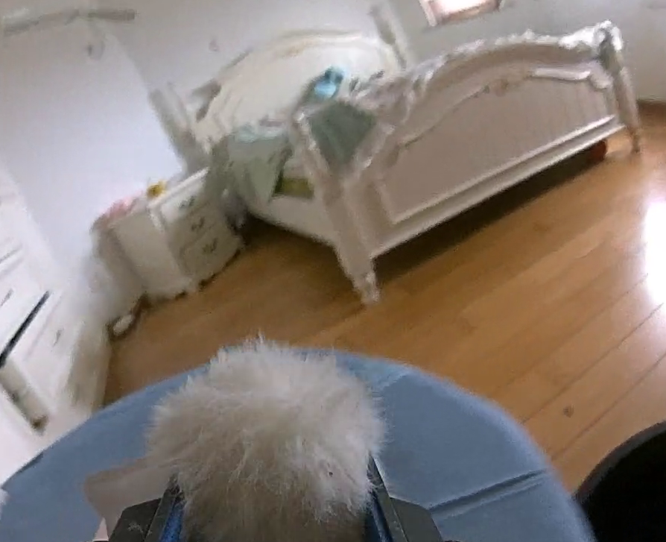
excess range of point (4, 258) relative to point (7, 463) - 0.65 metres
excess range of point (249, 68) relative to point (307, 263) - 0.94 metres
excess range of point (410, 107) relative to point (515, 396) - 0.50 metres
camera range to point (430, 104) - 1.59 metres
